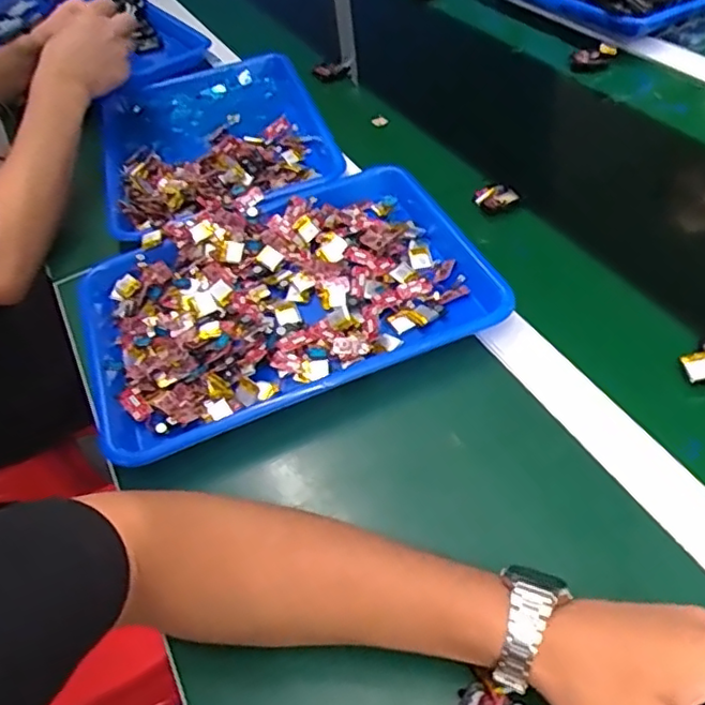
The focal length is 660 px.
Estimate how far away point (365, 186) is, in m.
0.554
